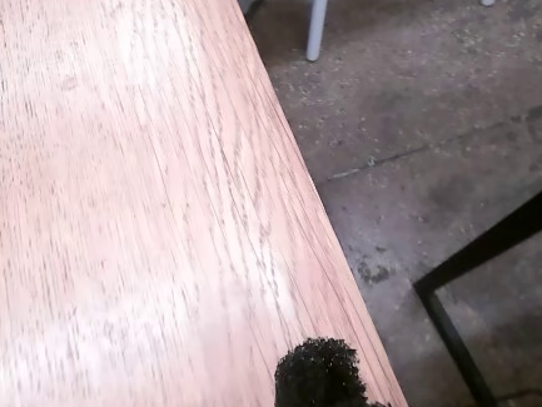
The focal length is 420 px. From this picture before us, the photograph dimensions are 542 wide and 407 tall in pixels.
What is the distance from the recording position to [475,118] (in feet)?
2.760

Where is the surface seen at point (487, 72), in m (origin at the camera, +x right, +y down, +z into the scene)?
(0.428, -0.260, 0.877)

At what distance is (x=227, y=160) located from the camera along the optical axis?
6.60 inches

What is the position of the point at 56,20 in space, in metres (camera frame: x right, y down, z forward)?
(-0.099, -0.085, 0.197)

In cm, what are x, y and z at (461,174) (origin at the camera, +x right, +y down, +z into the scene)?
(34.8, -5.2, 80.1)

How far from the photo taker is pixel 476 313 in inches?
28.15

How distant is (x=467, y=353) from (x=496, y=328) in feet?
0.213

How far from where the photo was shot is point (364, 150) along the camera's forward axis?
82.4 centimetres

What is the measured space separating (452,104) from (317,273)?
2.656 feet

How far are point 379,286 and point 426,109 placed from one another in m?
0.363

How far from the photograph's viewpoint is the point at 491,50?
894 mm

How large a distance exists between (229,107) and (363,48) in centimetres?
80.4

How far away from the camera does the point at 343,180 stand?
804 millimetres

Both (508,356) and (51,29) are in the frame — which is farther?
(508,356)

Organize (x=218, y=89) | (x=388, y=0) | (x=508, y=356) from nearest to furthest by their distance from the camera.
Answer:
(x=218, y=89), (x=508, y=356), (x=388, y=0)

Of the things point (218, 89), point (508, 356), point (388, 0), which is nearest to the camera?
point (218, 89)

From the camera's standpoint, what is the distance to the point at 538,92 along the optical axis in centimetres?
85.9

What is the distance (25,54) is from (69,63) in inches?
0.85

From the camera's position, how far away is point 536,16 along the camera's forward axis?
923 millimetres

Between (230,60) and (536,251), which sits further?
(536,251)

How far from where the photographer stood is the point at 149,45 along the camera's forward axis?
0.193 meters
